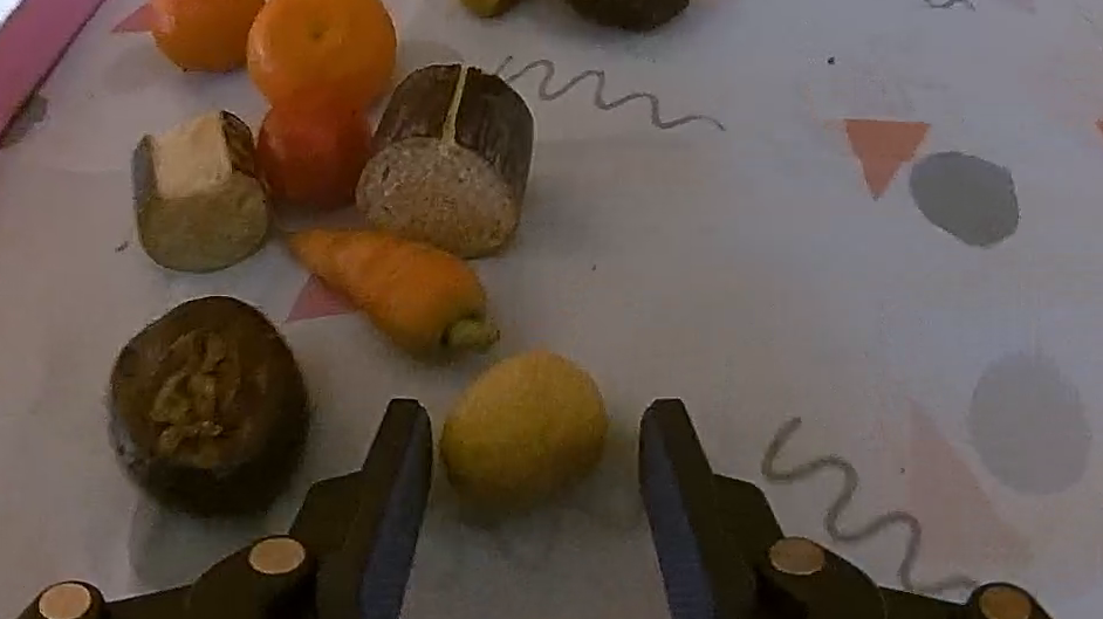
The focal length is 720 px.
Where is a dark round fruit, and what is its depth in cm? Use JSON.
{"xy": [207, 394], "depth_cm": 11.6}
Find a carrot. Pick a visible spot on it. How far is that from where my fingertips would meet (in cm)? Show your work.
Where the fingertips would meet: at (540, 425), depth ≈ 12.9 cm
Carrot: at (422, 295), depth ≈ 13.3 cm
Ahead = object depth − fingertip depth = 13.3 − 12.9 = 0.4 cm
Right of the fingertips ≈ -2.2 cm
Down from the fingertips ≈ -2.4 cm
Distance = √(ahead² + right² + down²) = √(0.4² + (-2.2)² + (-2.4)²) = 3.3 cm
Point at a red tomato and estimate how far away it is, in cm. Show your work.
Position in the image: (312, 146)
Opposite edges: (303, 205), (320, 103)
Apparent size = √((320 − 303)² + (205 − 103)²) = 103 px
Real size ≈ 2.4 cm
Distance from the camera = focal length × real size / apparent size = 720 × 2.4 / 103 = 16.8 cm
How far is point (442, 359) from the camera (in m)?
0.142
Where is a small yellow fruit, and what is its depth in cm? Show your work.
Position in the image: (526, 432)
Opposite edges: (445, 469), (599, 392)
Apparent size = √((599 − 445)² + (469 − 392)²) = 172 px
Real size ≈ 2.8 cm
Distance from the camera = focal length × real size / apparent size = 720 × 2.8 / 172 = 11.7 cm
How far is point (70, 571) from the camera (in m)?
0.113
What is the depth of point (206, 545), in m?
0.117
